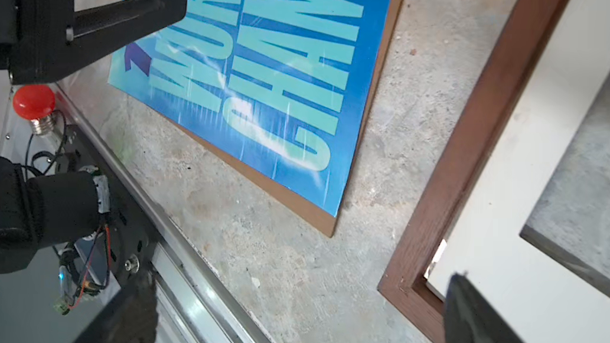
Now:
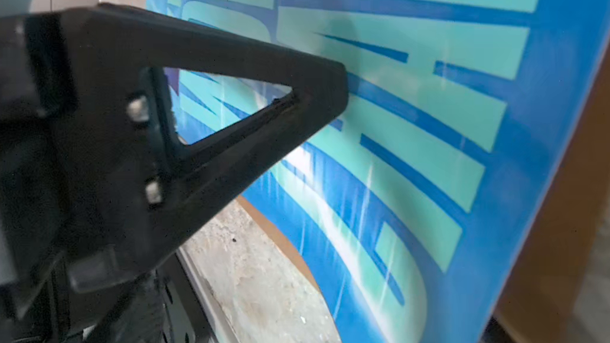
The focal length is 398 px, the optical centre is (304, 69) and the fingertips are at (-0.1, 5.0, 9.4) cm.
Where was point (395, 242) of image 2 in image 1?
[306, 132]
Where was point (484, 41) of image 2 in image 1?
[339, 50]
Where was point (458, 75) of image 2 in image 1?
[329, 62]
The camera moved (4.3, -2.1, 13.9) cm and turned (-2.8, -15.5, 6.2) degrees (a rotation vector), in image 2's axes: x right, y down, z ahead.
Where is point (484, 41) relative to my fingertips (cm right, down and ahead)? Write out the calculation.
In image 1: (339, 50)
Lens distortion: small
With the camera's turn undone = (339, 50) rotated by (2.8, 15.5, -6.2) degrees = (450, 19)
Parallax in x = 450 - 484 = -34 px
Pixels from centre = 450 - 304 = 146 px
Depth = (focal length * move right - pixels from centre * move ahead) / parallax = (398 * 4.3 - 146 * 13.9) / (-34) = (1711.4 - 2029.4) / (-34) = -318 / (-34) = 9.4 cm
Right of the camera = (x - centre x) * depth / focal length = (484 - 304) * 9.4 / 398 = 4.3 cm
Down from the camera = (y - centre y) * depth / focal length = (41 - 69) * 9.4 / 398 = -0.7 cm
From the fingertips = (right, down, depth) - fingertips = (4.3, -0.7, 9.4) - (-0.1, 5.0, 9.4) = (4.4, -5.7, 0.0) cm
Is that point where the fingertips would close? no
